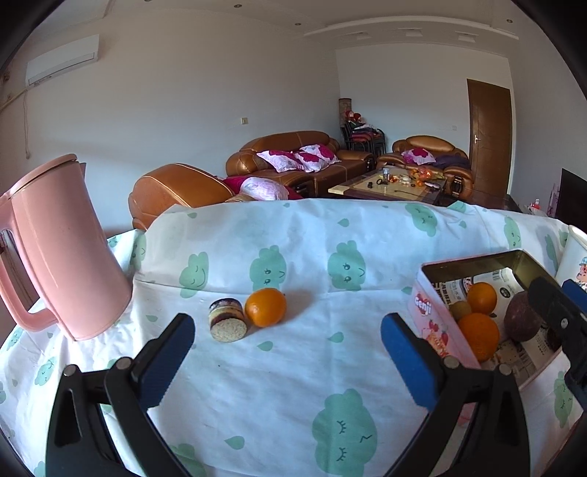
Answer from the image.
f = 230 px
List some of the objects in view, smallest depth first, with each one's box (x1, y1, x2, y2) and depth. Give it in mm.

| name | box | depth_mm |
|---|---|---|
| small round jar | [209, 298, 248, 342] | 180 |
| orange fruit | [244, 288, 287, 327] | 194 |
| brown leather sofa | [128, 164, 254, 230] | 1021 |
| pink floral pillow | [240, 176, 288, 201] | 1269 |
| wooden coffee table | [328, 166, 446, 205] | 1640 |
| pink floral pillow | [257, 150, 305, 172] | 2234 |
| brown leather sofa | [226, 131, 375, 197] | 2301 |
| brown leather sofa | [377, 135, 474, 201] | 2336 |
| pink floral pillow | [295, 150, 329, 172] | 2489 |
| pink floral pillow | [401, 148, 436, 165] | 2748 |
| pink floral pillow | [300, 144, 340, 165] | 2831 |

